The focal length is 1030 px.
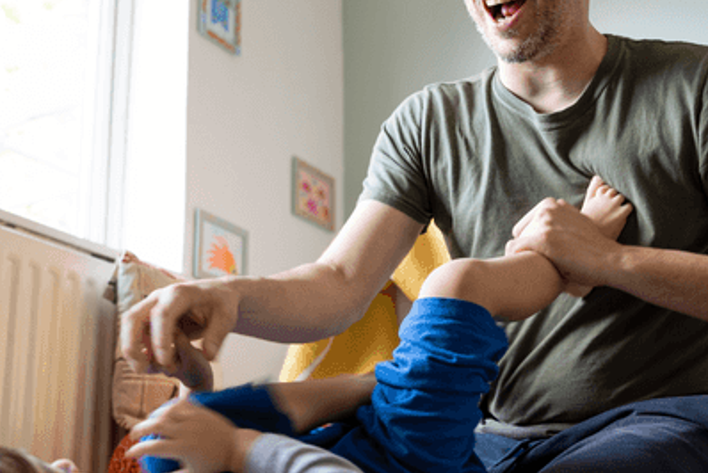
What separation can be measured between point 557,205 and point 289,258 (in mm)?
2199

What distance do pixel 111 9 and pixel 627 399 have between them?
2.33m

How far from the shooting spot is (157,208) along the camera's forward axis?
9.64ft

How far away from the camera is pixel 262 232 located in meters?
3.27

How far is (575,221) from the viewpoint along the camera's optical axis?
1232 mm

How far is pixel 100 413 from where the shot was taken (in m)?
2.34

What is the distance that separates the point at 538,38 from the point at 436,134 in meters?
0.20

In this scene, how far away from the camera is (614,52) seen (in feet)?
4.75

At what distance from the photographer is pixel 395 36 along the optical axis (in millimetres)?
3795

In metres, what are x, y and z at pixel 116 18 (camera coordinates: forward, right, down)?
(3.16, -0.73, -0.67)

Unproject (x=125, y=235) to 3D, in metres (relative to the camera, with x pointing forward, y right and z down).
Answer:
(2.98, -0.67, 0.00)

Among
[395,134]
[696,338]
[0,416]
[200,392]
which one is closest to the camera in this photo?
[200,392]

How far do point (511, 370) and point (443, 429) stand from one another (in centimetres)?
37

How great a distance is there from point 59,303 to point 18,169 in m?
0.63

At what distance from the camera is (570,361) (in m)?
1.32

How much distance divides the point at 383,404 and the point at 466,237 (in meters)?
0.46

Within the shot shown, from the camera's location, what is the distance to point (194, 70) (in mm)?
3064

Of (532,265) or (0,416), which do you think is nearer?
(532,265)

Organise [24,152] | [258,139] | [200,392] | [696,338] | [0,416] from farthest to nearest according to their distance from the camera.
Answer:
[258,139]
[24,152]
[0,416]
[696,338]
[200,392]

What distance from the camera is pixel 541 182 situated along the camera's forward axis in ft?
4.65

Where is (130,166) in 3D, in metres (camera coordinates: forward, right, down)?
(3.04, -0.67, -0.21)

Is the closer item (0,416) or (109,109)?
(0,416)

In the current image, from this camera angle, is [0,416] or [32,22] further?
[32,22]
